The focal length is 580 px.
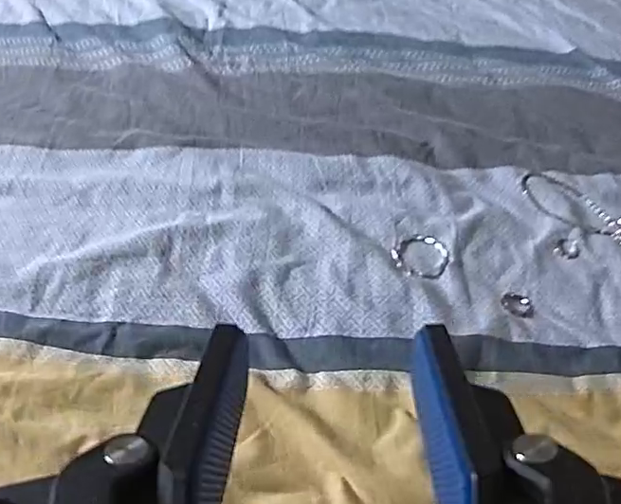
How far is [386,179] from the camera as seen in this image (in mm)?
463

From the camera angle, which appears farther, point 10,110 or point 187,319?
point 10,110

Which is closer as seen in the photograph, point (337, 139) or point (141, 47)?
point (337, 139)

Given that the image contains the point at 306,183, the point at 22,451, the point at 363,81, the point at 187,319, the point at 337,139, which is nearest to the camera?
the point at 22,451

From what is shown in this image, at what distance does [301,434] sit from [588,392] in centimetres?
18.2

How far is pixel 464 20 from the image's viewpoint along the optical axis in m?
0.70

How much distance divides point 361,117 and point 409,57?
0.473 feet

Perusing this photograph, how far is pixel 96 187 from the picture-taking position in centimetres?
44.5

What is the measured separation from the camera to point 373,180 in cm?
46.1

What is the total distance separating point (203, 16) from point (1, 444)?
1.823 feet

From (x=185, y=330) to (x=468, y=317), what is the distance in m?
0.18

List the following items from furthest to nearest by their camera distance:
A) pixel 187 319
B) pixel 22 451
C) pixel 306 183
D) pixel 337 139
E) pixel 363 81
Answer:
pixel 363 81 > pixel 337 139 > pixel 306 183 > pixel 187 319 > pixel 22 451

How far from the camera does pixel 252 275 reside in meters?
0.39

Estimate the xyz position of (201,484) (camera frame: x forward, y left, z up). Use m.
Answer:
(0.079, 0.016, -0.034)

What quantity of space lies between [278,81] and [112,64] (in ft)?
0.61

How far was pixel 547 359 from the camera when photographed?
13.78 inches

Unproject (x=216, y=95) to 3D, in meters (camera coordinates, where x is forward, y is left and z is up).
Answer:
(0.546, 0.092, 0.151)

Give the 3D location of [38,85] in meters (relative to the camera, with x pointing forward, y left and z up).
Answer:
(0.553, 0.291, 0.170)

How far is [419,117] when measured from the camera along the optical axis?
0.53 metres

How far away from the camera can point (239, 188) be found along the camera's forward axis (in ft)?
1.47

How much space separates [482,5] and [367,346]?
0.60 m

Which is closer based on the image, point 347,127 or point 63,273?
point 63,273

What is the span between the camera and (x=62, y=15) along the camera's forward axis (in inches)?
26.57
